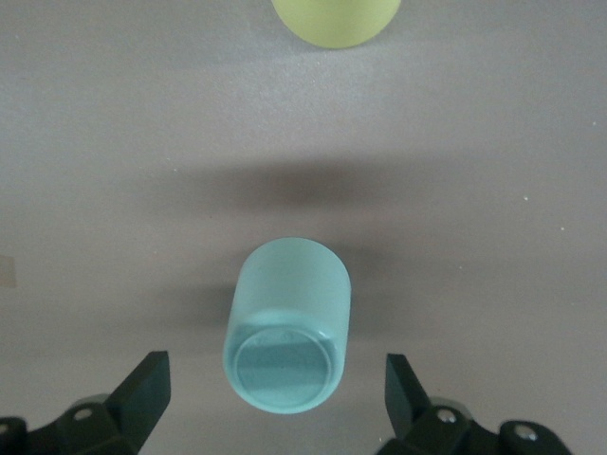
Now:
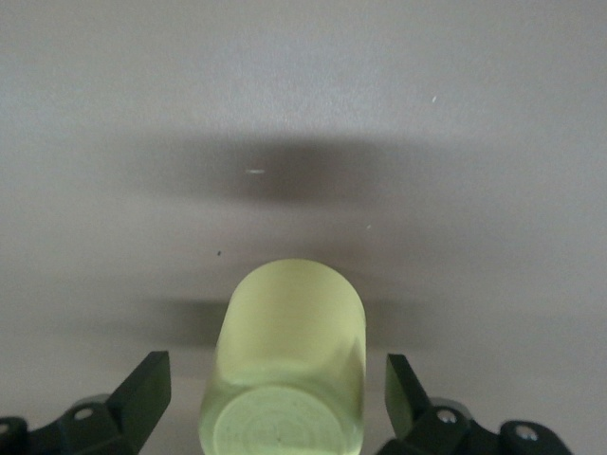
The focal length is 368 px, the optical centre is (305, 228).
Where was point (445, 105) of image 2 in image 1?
out of view
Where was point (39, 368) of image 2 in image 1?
[85, 84]
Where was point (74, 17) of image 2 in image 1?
out of view
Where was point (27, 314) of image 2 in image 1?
[62, 21]
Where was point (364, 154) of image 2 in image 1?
out of view
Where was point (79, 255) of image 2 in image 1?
out of view
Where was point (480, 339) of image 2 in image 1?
out of view
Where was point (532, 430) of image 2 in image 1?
on the gripper
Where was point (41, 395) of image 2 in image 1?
[92, 117]
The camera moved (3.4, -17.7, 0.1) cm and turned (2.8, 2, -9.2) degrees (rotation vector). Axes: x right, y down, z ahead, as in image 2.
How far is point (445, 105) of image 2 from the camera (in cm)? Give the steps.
In image 1: out of view, so can't triangulate
Estimated depth ≈ 17.6 cm
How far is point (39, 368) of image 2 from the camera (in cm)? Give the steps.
In image 1: (85, 84)
Lens distortion: small
Corrected for the turn = (85, 84) rotated by (-2.8, -2, 9.2) degrees = (97, 68)
Shift in y = 68 - 368 = -300 px
Pixels from centre = 68 - 228 = -160 px
Depth = (focal length · move down - pixels from centre · move ahead) / shift = (368 · (-17.7) - (-160) · 0.1) / (-300) = (-6513.6 - (-16)) / (-300) = -6497.6 / (-300) = 21.7 cm
